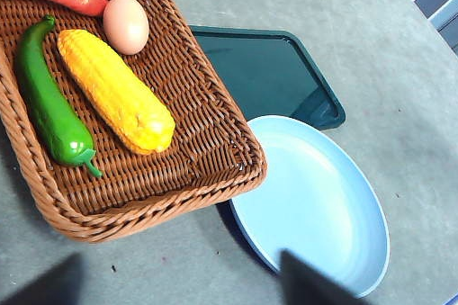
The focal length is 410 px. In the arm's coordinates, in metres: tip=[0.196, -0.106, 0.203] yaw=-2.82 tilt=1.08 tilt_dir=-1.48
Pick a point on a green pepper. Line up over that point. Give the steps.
Green pepper: pixel (51, 108)
Going straight down, the gripper lands: below the image
Offset right in the image ≈ -0.051 m
Offset up in the image ≈ 0.169 m
Image right, in the arm's axes = (cos(yaw), sin(yaw)) = (cos(-2.82), sin(-2.82)) = (-0.949, -0.316)
Image up, in the arm's axes = (-sin(yaw), cos(yaw)) = (0.316, -0.949)
Move = offset right × image right + offset up × image up = -0.051 × (-0.949, -0.316) + 0.169 × (0.316, -0.949) = (0.102, -0.144) m
Goal = tip + move = (0.196, -0.106) + (0.102, -0.144) = (0.298, -0.250) m
Length of the move = √(0.102² + (-0.144)²) = 0.176 m
Already lined up (within 0.02 m)? 0.176 ≥ 0.02, so no
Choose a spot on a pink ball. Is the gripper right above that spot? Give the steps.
Pink ball: pixel (126, 22)
Going straight down, the gripper lands: below the image
Offset right in the image ≈ -0.009 m
Offset up in the image ≈ 0.290 m
Image right, in the arm's axes = (cos(yaw), sin(yaw)) = (cos(-2.82), sin(-2.82)) = (-0.949, -0.316)
Image up, in the arm's axes = (-sin(yaw), cos(yaw)) = (0.316, -0.949)
Move = offset right × image right + offset up × image up = -0.009 × (-0.949, -0.316) + 0.290 × (0.316, -0.949) = (0.100, -0.272) m
Goal = tip + move = (0.196, -0.106) + (0.100, -0.272) = (0.296, -0.378) m
Length of the move = √(0.100² + (-0.272)²) = 0.290 m
Lined up (within 0.02 m)? 0.290 ≥ 0.02, so no
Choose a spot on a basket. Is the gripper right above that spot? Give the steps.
Basket: pixel (234, 183)
Going straight down, the gripper lands: below the image
Offset right in the image ≈ 0.094 m
Offset up in the image ≈ 0.135 m
Image right, in the arm's axes = (cos(yaw), sin(yaw)) = (cos(-2.82), sin(-2.82)) = (-0.949, -0.316)
Image up, in the arm's axes = (-sin(yaw), cos(yaw)) = (0.316, -0.949)
Move = offset right × image right + offset up × image up = 0.094 × (-0.949, -0.316) + 0.135 × (0.316, -0.949) = (-0.047, -0.158) m
Goal = tip + move = (0.196, -0.106) + (-0.047, -0.158) = (0.149, -0.264) m
Length of the move = √((-0.047)² + (-0.158)²) = 0.165 m
Lined up (within 0.02 m)? 0.165 ≥ 0.02, so no
